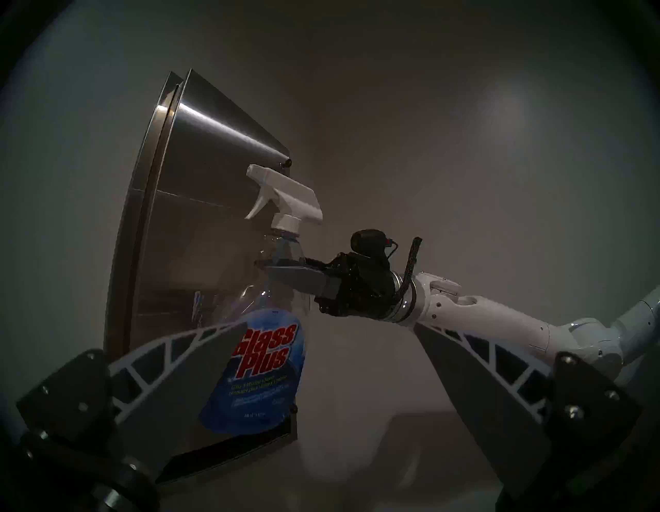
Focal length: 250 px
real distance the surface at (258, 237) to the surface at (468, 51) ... 96.8 centimetres
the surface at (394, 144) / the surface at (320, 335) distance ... 64.3 centimetres
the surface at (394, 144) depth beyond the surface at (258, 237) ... 31.7 centimetres
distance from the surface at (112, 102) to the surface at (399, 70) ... 91.3 centimetres
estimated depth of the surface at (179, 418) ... 6.8 centimetres
